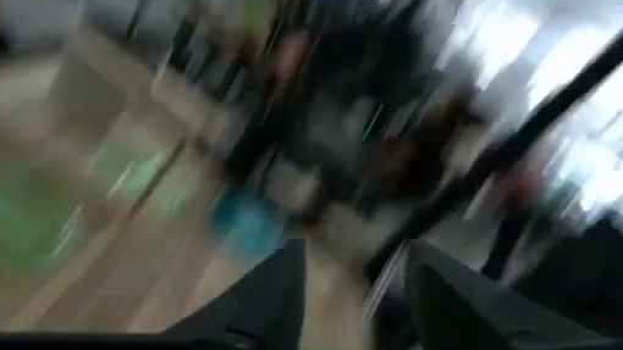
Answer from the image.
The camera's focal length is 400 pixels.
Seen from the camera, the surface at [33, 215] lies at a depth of 413 mm.
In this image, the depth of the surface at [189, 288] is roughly 482 mm.
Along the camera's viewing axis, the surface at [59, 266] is 391 mm out.
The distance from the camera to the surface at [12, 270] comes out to 359 mm.
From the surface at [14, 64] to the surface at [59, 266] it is 332 mm.
